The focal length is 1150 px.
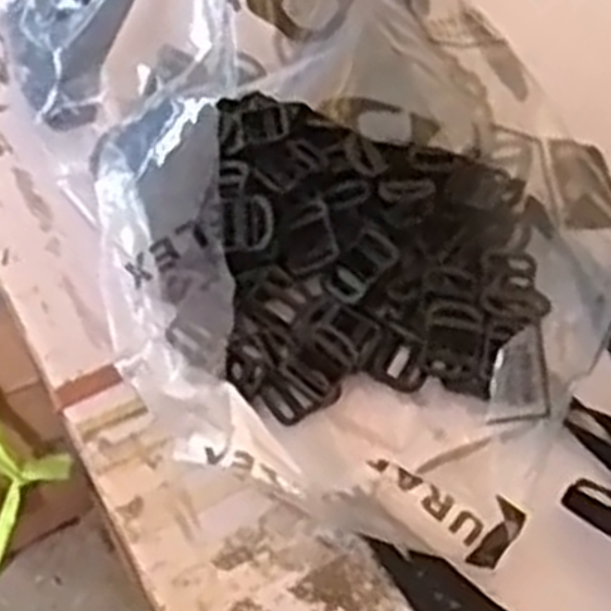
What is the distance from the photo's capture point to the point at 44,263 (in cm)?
55.9

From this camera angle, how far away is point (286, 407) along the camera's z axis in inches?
19.78

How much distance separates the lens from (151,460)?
0.502m

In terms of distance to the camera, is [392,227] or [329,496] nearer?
[329,496]

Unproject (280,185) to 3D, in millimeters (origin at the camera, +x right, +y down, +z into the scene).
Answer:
(-12, -56, 545)

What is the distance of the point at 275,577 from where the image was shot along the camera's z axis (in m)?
0.477

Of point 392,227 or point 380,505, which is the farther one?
point 392,227

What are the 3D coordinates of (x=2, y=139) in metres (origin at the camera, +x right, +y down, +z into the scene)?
(-0.157, -0.085, 0.598)

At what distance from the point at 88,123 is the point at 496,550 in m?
0.294

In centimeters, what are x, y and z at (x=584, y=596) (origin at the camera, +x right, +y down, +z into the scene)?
(11.6, 12.1, 47.0)

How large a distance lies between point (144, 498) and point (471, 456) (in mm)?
144

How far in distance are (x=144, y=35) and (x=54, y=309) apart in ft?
0.482

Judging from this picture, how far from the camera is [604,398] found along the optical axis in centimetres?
51.0

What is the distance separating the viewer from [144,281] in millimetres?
479

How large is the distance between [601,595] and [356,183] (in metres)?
0.215

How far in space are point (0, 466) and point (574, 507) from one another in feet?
2.094

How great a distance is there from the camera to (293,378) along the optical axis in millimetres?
505

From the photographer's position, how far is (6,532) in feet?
3.579

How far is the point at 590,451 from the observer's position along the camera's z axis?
1.625 feet

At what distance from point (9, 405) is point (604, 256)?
628mm
